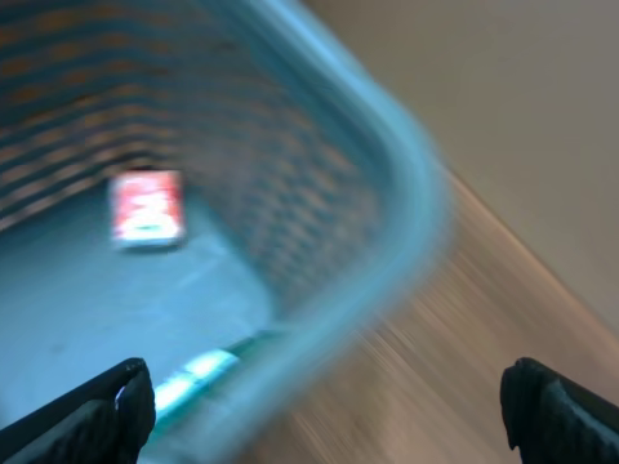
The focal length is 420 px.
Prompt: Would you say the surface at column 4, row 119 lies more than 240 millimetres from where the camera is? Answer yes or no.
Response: yes

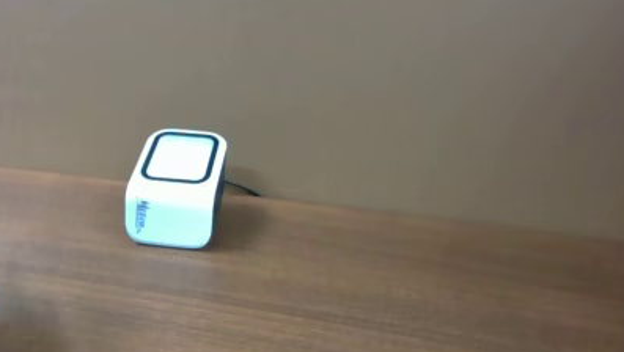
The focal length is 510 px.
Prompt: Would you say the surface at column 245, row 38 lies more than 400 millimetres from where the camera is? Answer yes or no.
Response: yes

